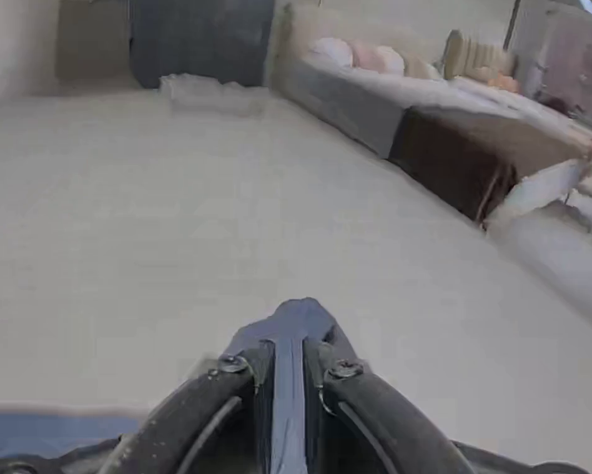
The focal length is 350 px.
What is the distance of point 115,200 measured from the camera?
52.3 centimetres

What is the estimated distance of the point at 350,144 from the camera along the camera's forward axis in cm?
96.1

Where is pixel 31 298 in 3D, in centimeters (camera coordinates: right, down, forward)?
(-30.1, 7.8, 33.2)

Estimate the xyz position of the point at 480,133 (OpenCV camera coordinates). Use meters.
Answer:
(0.904, -0.485, 1.530)

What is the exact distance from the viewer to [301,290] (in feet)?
1.467

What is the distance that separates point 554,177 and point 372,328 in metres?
2.104

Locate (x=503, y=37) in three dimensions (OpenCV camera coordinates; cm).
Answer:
(323.1, -300.8, 427.5)

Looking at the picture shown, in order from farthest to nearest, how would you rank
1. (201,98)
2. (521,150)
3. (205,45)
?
(205,45) → (521,150) → (201,98)

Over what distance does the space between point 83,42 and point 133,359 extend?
66.60 inches

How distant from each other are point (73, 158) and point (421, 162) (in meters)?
1.621

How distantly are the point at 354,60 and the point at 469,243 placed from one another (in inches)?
94.04

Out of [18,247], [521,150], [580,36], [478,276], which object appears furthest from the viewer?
[580,36]

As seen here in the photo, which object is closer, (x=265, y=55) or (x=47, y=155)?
(x=47, y=155)

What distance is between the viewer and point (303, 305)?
42.7 cm

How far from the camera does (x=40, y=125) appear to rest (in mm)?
693

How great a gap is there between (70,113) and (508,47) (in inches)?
235.75

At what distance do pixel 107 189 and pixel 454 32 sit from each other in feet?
15.238

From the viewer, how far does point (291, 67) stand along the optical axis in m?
2.672

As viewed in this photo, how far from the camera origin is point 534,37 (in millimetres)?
4158

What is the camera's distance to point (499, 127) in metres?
1.711

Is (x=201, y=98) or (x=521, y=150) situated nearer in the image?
(x=201, y=98)

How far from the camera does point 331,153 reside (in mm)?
868
